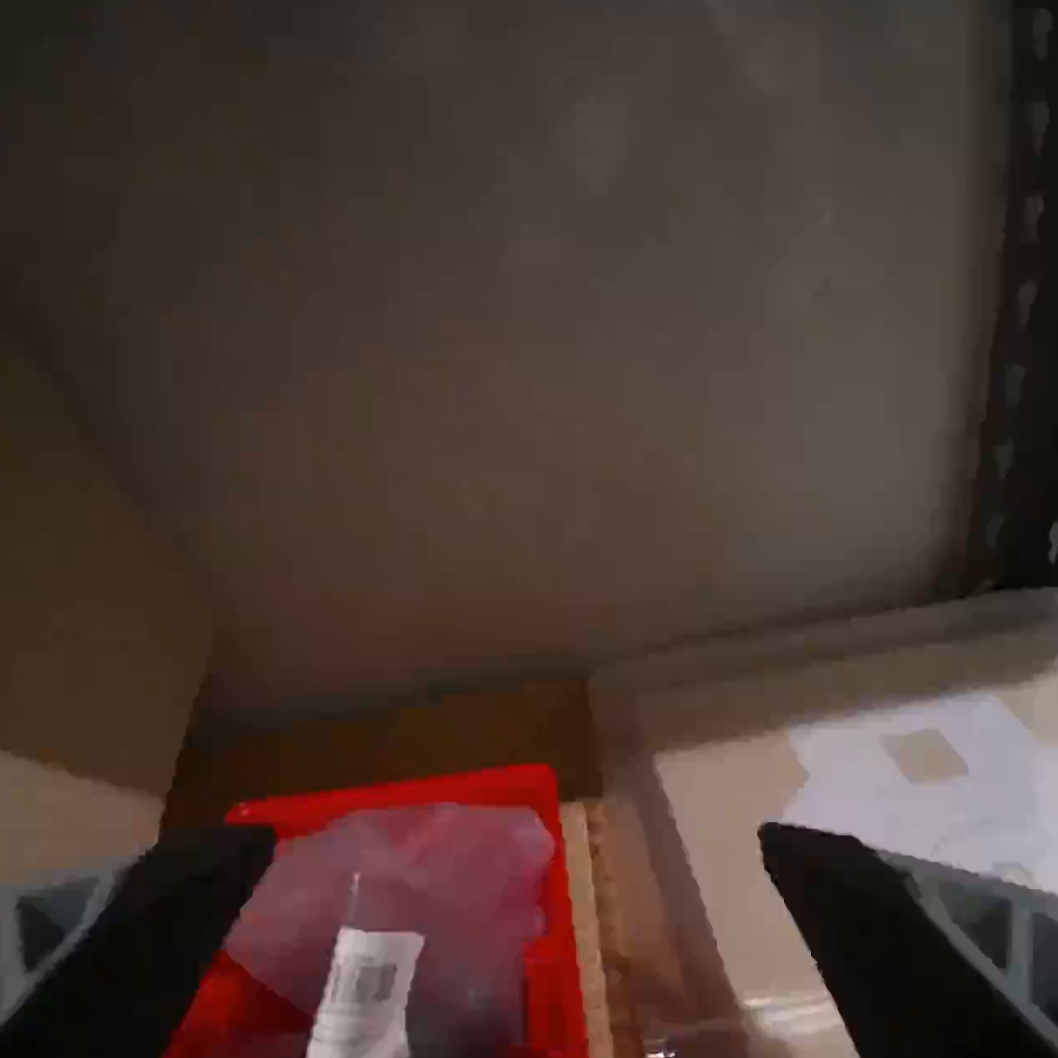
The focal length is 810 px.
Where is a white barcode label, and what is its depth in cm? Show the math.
Location: (360, 1029)
Edges: (322, 996), (406, 1007)
Span in pixels = √((406 - 322)² + (1007 - 996)²) = 85 px
Physical span ≈ 1.9 cm
Distance from the camera = focal length × physical span / span in pixels = 810 × 1.9 / 85 = 18.1 cm
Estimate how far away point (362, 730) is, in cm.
40.8
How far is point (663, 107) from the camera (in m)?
0.296
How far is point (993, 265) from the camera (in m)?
0.340
